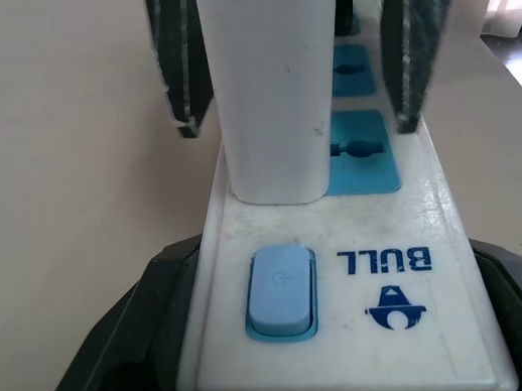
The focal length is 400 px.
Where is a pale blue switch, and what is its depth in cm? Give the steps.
Position in the image: (280, 297)
Edges: (280, 245), (280, 336)
Apparent size = 336 − 245 = 91 px
True size ≈ 1.7 cm
Depth = focal length × true size ÷ apparent size = 400 × 1.7 ÷ 91 = 7.5 cm
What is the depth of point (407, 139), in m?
0.104
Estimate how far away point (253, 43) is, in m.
0.066
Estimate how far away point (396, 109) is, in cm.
8.4
